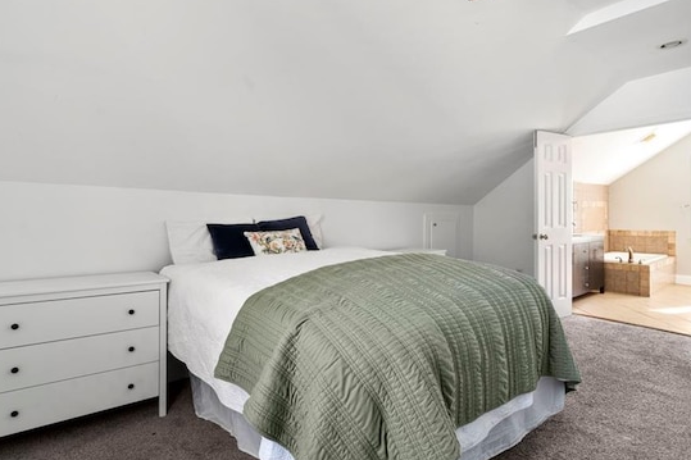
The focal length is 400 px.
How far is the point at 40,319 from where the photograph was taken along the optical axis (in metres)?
1.83

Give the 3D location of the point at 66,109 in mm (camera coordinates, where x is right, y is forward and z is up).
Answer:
(-1383, 1958, 600)

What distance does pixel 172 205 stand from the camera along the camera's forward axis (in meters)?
2.67

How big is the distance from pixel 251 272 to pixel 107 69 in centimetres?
118

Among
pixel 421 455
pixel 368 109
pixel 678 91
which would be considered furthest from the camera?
pixel 678 91

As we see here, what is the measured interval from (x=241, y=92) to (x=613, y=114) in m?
3.48

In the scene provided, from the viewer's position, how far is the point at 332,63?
2.29 m

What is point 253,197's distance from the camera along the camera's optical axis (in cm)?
306

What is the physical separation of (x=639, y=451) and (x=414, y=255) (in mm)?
1333

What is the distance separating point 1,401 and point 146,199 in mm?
1246

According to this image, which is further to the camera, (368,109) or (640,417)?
(368,109)

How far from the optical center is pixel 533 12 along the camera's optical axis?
2355 mm

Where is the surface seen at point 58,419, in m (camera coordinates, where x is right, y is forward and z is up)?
(-1.33, 1.89, -0.87)

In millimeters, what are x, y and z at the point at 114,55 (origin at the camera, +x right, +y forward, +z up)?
(-1063, 1809, 806)

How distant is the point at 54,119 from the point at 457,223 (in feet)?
13.6

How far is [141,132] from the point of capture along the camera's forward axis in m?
2.23

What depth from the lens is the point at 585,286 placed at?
4864mm

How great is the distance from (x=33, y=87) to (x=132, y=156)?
0.59m

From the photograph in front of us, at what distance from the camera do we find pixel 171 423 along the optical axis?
2094 mm

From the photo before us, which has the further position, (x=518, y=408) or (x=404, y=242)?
(x=404, y=242)

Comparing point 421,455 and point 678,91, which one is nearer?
point 421,455

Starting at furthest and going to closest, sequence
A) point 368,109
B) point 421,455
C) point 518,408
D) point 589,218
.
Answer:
1. point 589,218
2. point 368,109
3. point 518,408
4. point 421,455

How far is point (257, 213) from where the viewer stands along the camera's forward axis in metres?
3.08
